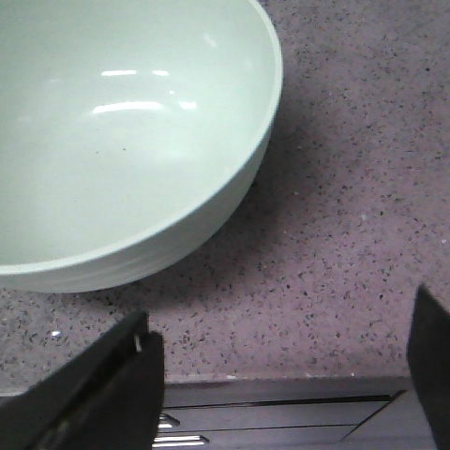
### By how much should the gripper move forward to bring its tips level with the bowl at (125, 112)? A rough figure will do. Answer in a sentence.
To be level with the bowl, the gripper must still advance 21 cm.

### Camera view: the bowl left or right of the gripper? Answer in a sentence.
The bowl is positioned to the gripper's left.

